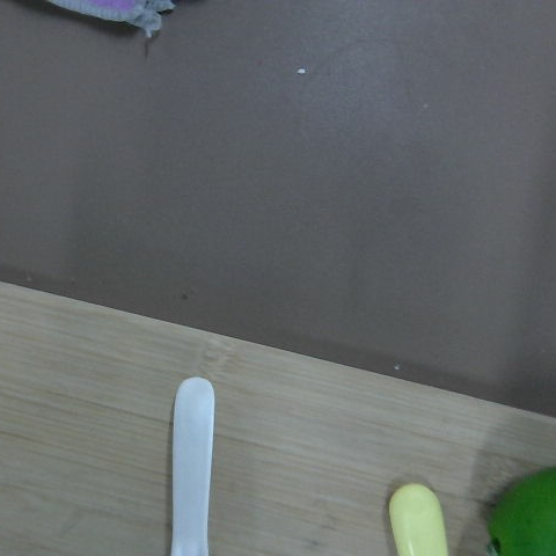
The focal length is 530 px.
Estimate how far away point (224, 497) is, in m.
0.24
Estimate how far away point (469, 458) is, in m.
0.24
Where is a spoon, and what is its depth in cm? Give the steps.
Position in the image: (195, 396)
Edges: (172, 466), (209, 467)
Span in the image = √((209 - 172)² + (467 - 466)²) = 37 px
Real span ≈ 1.6 cm
Depth = focal length × real span / span in the image = 530 × 1.6 / 37 = 22.9 cm
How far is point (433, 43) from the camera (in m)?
0.26
